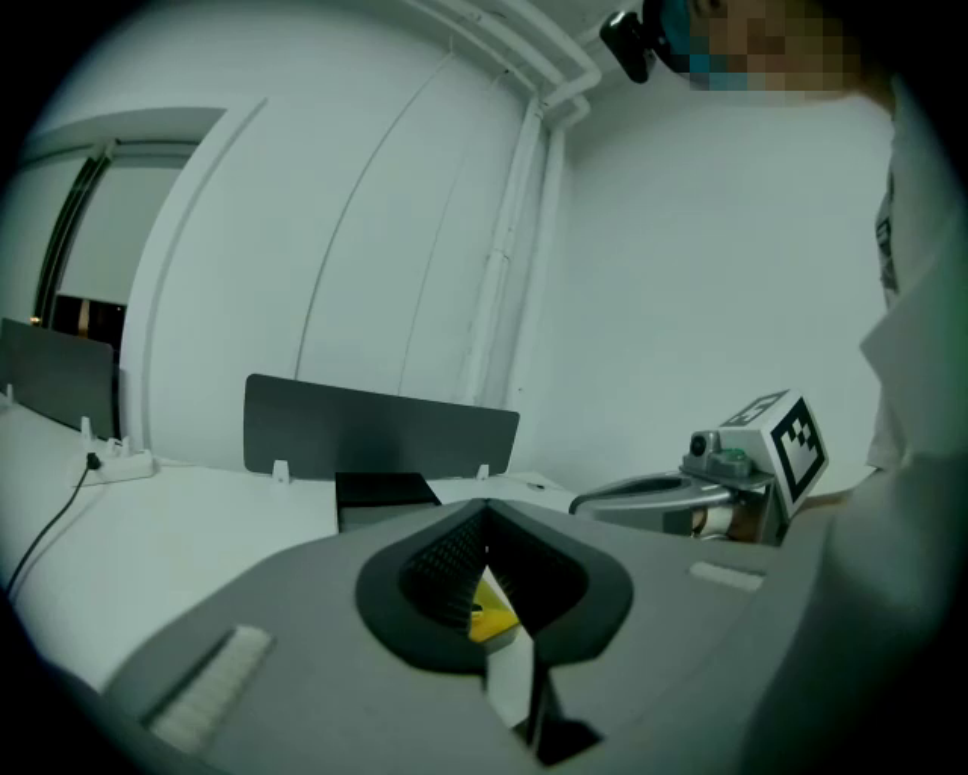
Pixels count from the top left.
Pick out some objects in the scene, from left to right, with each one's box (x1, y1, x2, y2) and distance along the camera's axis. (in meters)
dark gray desk divider: [244, 374, 519, 480], 0.469 m
white pipe: [457, 97, 543, 406], 0.729 m
white pipe: [505, 127, 566, 412], 0.872 m

